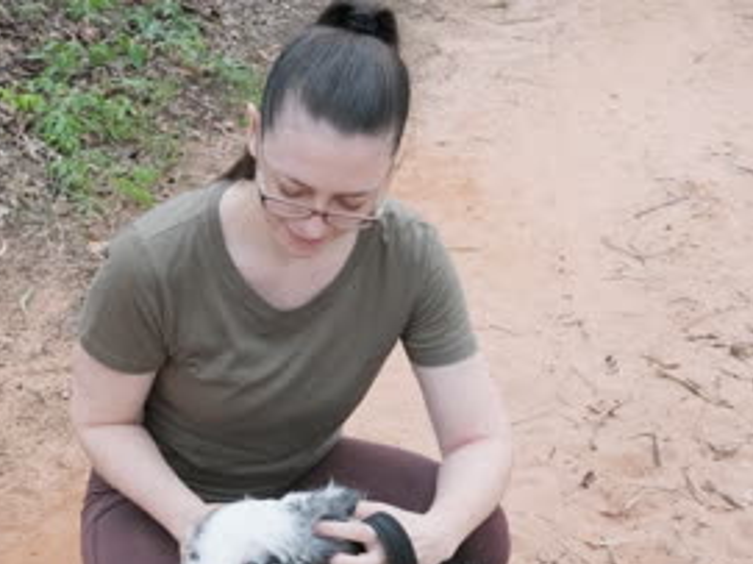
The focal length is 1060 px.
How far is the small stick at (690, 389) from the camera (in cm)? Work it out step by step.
Edges: (659, 370), (732, 409)
Physical size ~ 30.7 cm
Apparent size = sqrt((732 - 659)**2 + (409 - 370)**2) = 83 px
Distance from the camera = focal length * physical size / apparent size = 1060 * 30.7 / 83 = 392.1 cm
